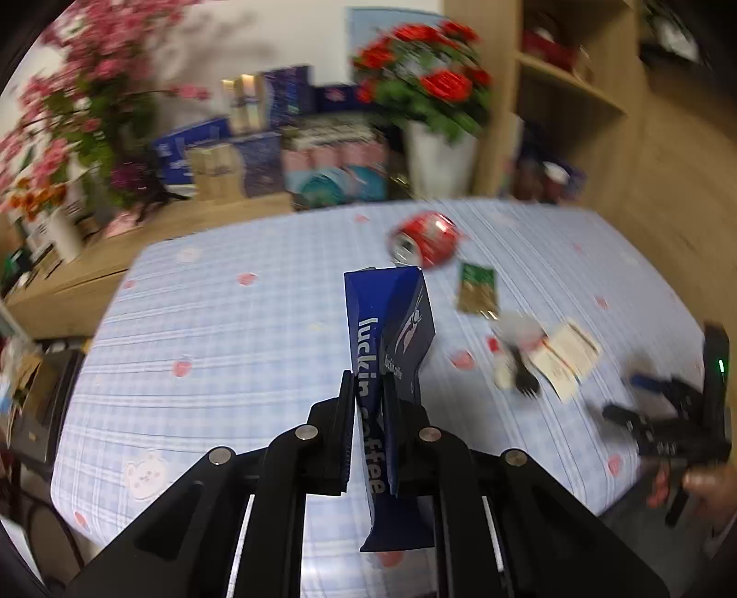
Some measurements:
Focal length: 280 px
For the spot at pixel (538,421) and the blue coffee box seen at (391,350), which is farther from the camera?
the spot at pixel (538,421)

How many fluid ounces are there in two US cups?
Two US cups hold 16 US fluid ounces.

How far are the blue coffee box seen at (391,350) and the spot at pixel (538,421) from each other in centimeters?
21.4 centimetres

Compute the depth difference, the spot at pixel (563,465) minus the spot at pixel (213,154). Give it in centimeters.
-35.3 centimetres

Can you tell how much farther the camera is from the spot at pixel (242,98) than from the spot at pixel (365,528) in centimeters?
31.0 centimetres

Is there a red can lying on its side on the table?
Yes, there is.

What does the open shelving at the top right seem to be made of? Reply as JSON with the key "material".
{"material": "wood"}

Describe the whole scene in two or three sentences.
A black gripper holds a tall blue package over a table covered with a pale checked cloth. A red can, a small green and gold packet, a dark fork and some other small items lie on the table. Pink and red flowers, boxes and wooden shelves stand behind it, and another black device is at the right edge.

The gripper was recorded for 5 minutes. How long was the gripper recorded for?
5 minutes

